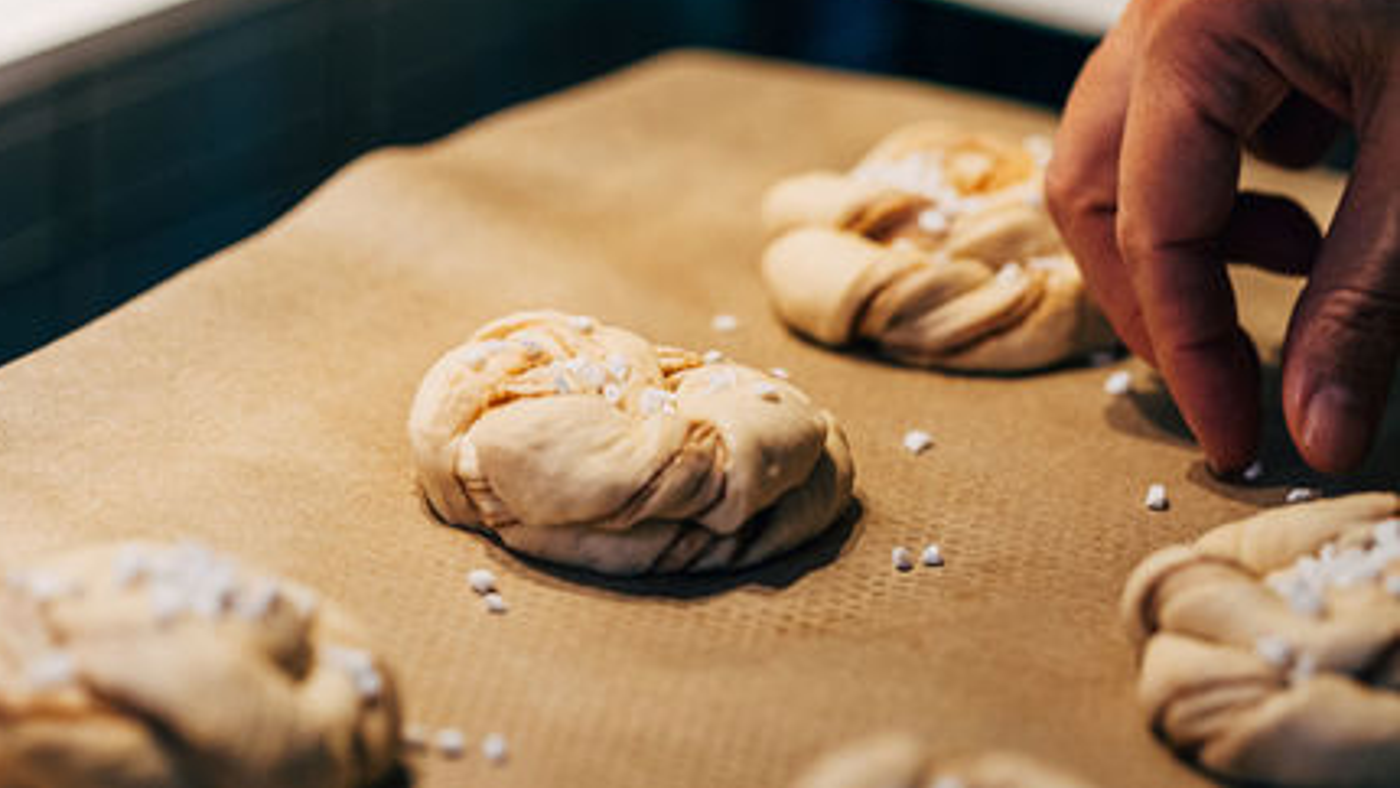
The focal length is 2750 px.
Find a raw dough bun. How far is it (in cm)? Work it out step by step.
Position in the image: (623, 450)
Edges: (411, 415), (851, 490)
Span in pixels = sqrt((851 - 411)^2 + (490 - 415)^2) = 446 px
Real span ≈ 8.3 cm
Depth = focal length * real span / span in pixels = 2750 * 8.3 / 446 = 51.2 cm
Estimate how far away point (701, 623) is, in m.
0.503
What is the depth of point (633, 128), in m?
0.700
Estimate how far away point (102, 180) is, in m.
0.590
